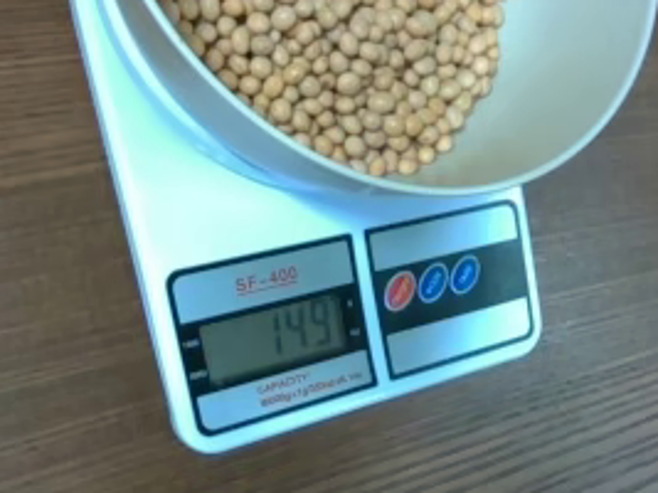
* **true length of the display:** 2.0 inches
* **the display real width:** 0.8 inches
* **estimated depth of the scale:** 11.0 inches
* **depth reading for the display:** 10.6 inches
